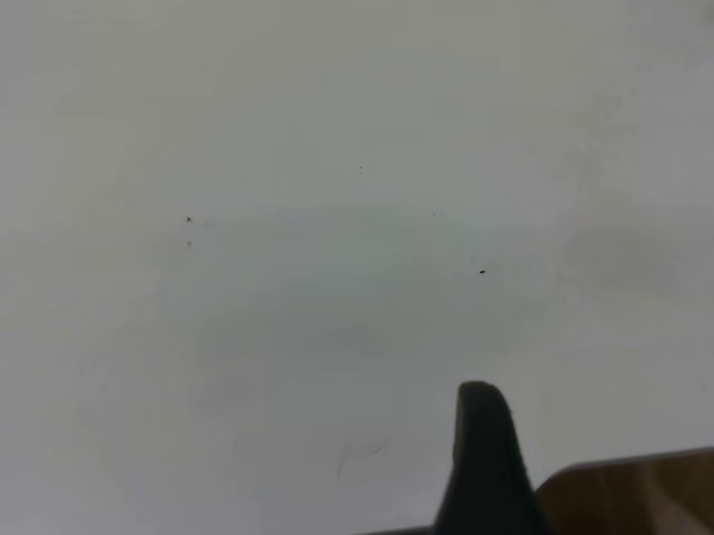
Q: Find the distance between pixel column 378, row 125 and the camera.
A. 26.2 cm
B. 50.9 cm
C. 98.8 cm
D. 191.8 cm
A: B
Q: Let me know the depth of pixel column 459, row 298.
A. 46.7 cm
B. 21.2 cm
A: A
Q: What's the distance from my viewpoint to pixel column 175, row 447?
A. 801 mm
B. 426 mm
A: B
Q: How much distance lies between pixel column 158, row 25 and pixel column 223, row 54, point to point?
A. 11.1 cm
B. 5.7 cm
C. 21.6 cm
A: B
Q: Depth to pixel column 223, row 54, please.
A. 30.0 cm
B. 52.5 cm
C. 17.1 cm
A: B
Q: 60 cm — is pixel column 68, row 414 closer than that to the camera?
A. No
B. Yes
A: B
